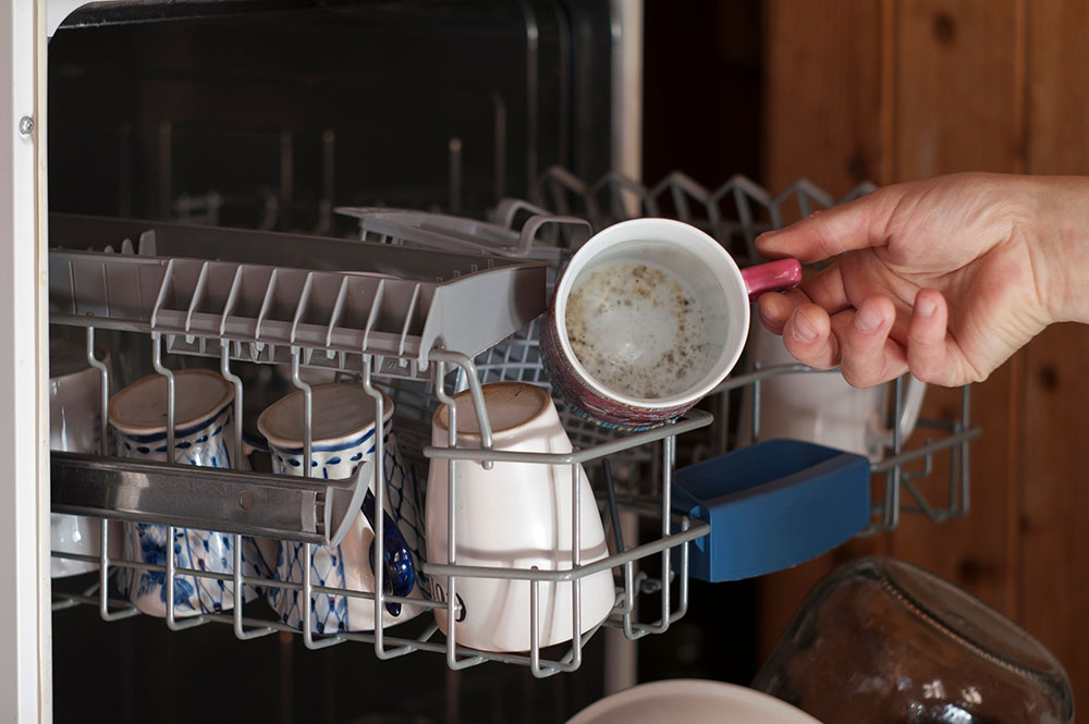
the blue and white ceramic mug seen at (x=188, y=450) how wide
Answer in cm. 6.7
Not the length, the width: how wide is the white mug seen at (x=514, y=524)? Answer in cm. 7.2
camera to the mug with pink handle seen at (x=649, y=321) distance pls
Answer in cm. 76.5
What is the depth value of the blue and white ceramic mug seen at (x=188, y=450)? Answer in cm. 78.4
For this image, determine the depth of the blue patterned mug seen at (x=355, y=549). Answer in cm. 76.1
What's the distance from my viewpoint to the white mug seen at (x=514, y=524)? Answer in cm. 72.3
